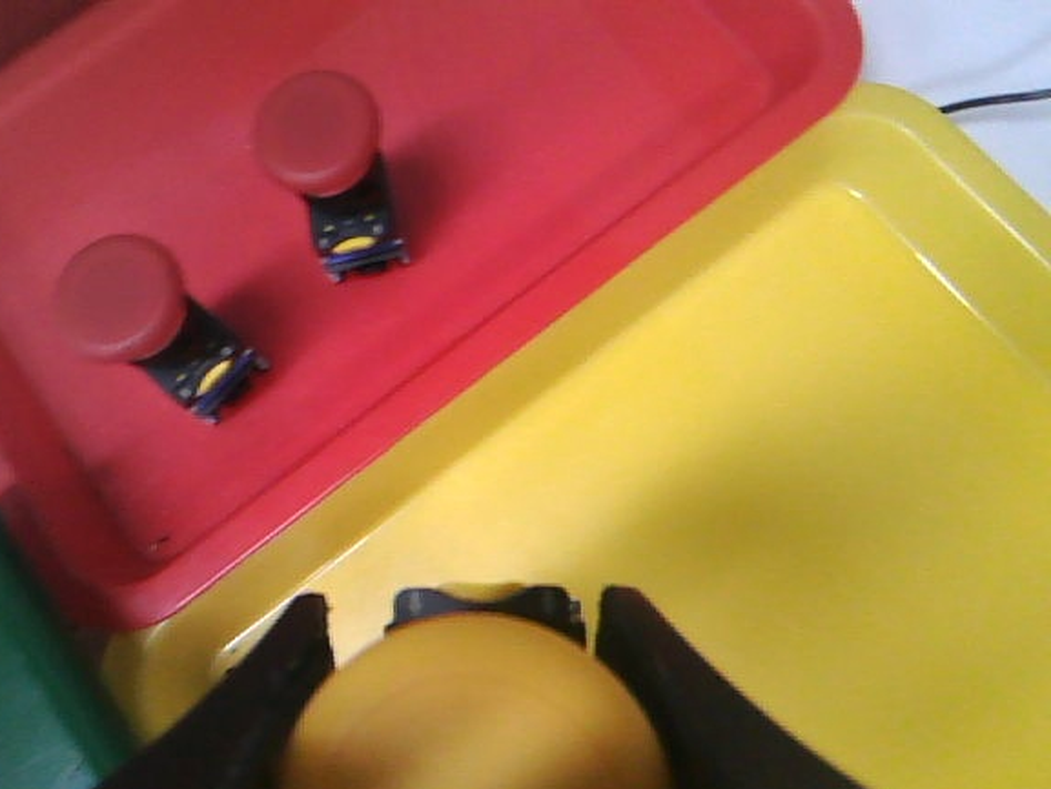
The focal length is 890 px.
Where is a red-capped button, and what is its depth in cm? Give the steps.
Pixel: (316, 132)
Edges: (316, 71), (316, 195)
Apparent span = 195 − 71 = 124 px
Actual span ≈ 3.7 cm
Distance = focal length × actual span / apparent span = 890 × 3.7 / 124 = 26.6 cm
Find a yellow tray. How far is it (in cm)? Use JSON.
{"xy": [782, 432], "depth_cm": 30.3}
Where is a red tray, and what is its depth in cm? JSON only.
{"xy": [560, 132], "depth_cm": 34.0}
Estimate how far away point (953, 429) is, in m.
0.30
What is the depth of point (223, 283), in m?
0.34
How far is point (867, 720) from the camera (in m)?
0.28
